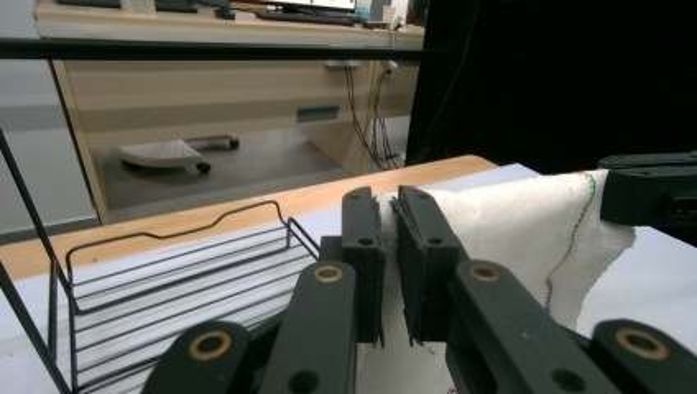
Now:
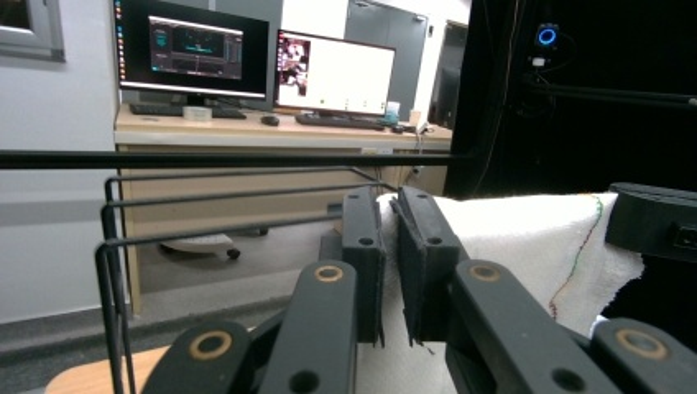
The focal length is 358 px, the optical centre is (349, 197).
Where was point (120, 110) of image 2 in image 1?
[41, 1]
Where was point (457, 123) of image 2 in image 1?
[432, 12]
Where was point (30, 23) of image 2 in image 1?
out of view
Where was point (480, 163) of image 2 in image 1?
[456, 58]
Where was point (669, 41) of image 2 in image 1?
out of view
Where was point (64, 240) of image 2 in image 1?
hidden
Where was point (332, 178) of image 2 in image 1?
[300, 80]
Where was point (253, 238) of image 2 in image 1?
[224, 153]
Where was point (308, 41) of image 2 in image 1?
out of view
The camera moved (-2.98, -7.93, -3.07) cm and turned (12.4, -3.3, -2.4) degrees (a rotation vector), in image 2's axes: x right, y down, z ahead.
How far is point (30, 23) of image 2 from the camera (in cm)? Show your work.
Same point in image 1: out of view, so can't triangulate
Depth by eye: about 93.6 cm
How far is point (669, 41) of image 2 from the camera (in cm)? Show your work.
Same point in image 1: out of view, so can't triangulate
Depth by eye: about 111.9 cm
